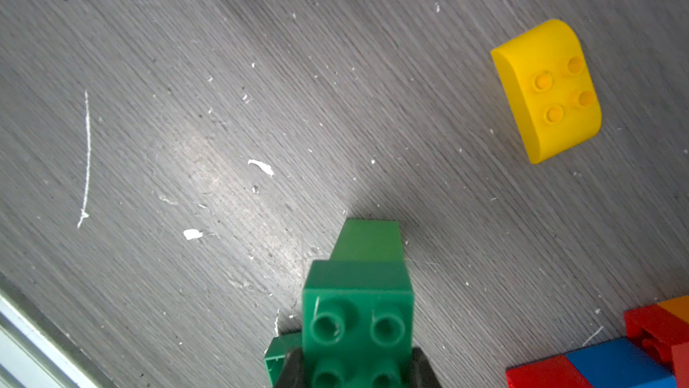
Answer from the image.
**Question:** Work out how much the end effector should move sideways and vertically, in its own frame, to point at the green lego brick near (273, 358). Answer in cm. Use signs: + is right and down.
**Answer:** (-5.1, 7.0)

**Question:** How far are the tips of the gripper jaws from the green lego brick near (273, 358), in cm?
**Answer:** 10.1

